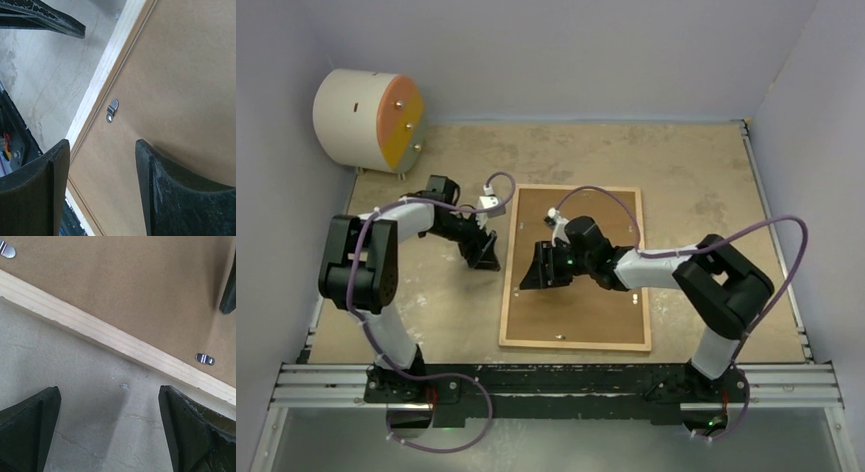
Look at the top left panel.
> fingertips to the clip near (111,110) under 0.1 m?
Yes
> Given the gripper's current pointing direction, how far ahead of the fingertips is the backing sheet near (212,73) (meters)? Number only.
0.017
> Which way, and how far, should the hand shift sideways to be centered on the backing sheet near (212,73) (meters)? Number only. Positive means right.
0.064
